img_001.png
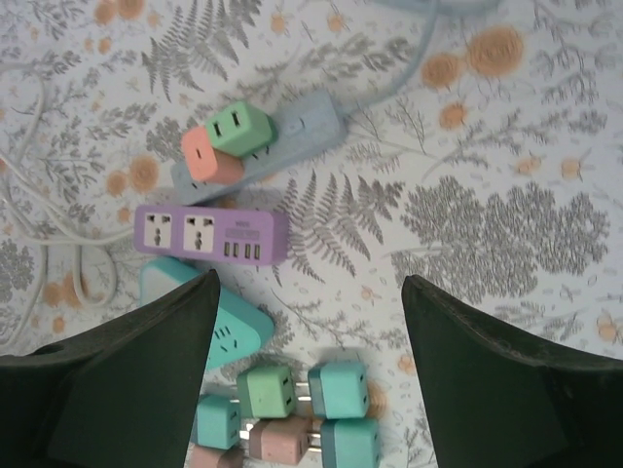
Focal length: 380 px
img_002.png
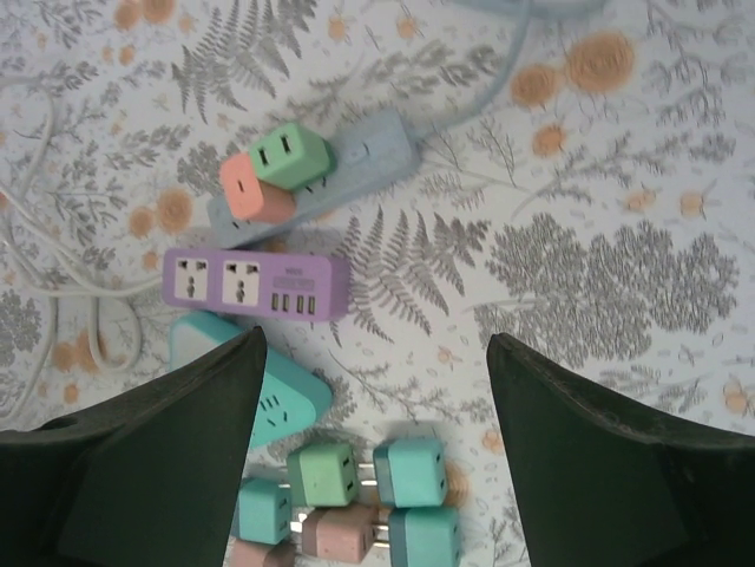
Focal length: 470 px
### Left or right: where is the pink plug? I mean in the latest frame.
left

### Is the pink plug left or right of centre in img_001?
left

